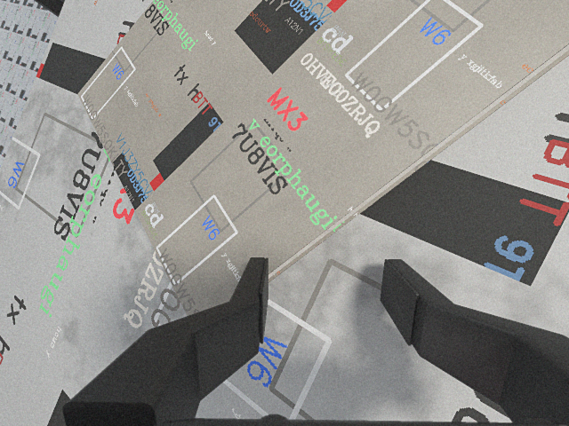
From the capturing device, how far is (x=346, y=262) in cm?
11.5

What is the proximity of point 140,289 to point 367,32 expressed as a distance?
0.173 metres

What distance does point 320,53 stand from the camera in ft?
0.351

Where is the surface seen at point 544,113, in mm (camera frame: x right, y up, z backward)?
(95, 37, -96)

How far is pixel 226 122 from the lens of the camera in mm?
120

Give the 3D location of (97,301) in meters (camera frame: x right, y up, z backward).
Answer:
(-0.120, -0.057, -0.167)

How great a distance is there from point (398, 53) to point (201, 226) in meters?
0.105

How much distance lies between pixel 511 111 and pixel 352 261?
84mm

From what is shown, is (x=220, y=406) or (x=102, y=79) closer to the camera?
(x=220, y=406)

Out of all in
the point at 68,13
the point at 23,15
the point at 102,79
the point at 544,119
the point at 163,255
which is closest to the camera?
the point at 544,119

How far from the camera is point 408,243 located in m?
0.107

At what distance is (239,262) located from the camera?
0.361ft

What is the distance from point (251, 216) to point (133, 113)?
9.4cm

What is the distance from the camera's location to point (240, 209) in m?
0.113

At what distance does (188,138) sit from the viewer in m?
0.127

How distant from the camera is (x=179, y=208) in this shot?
125 millimetres

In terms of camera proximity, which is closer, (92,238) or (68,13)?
(92,238)
